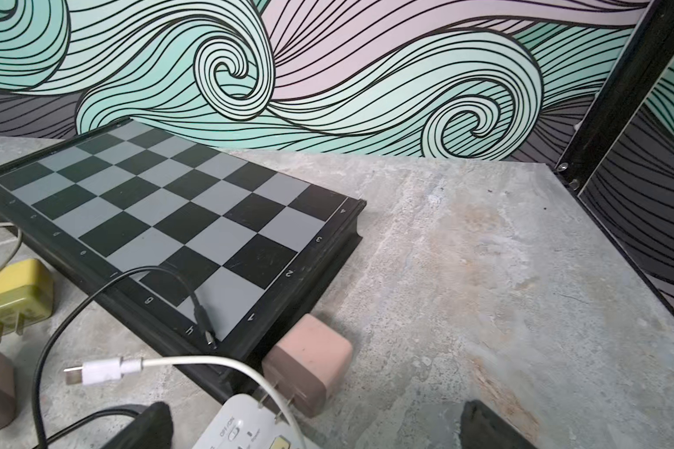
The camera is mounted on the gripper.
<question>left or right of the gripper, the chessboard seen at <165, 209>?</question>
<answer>Left.</answer>
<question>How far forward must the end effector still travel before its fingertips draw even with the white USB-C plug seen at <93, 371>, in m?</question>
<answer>0.036 metres.</answer>
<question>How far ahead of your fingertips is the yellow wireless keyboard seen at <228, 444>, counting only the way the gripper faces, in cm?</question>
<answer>4.0 centimetres.</answer>
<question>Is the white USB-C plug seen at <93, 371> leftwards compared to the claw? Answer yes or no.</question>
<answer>Yes.</answer>
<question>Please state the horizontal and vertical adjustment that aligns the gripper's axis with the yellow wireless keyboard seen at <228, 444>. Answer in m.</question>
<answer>Left: 0.047 metres / down: 0.078 metres.</answer>
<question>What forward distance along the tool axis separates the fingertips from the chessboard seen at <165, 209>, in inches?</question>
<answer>7.1 inches.</answer>
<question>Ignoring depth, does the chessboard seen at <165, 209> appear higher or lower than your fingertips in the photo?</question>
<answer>Higher.</answer>
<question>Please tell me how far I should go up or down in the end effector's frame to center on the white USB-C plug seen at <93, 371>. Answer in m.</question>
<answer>Down: 0.021 metres.</answer>
